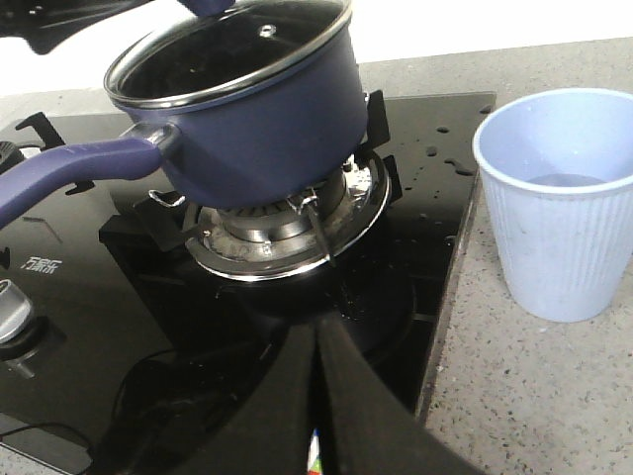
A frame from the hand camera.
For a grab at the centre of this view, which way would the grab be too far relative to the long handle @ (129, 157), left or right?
right
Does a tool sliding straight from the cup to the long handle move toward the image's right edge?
no
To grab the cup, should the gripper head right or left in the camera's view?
right
